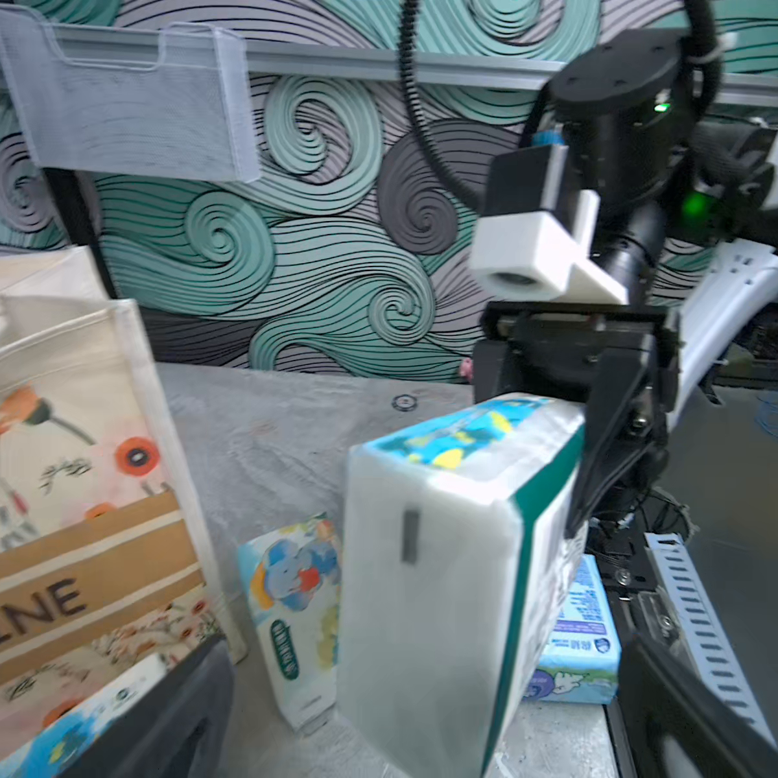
> If someone said the camera shows the white-blue floral pack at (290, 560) on the gripper's left, would you disagree or agree?
Agree.
> Which vertical edge of the frame is the closest one to the canvas bag at (4, 484), left or right?
Left.
> Gripper's trailing side when heading for the white-blue floral pack, camera view: left or right?
Right.
> Which vertical edge of the picture, left or right, is furthest from the canvas bag at (4, 484)?
Right.
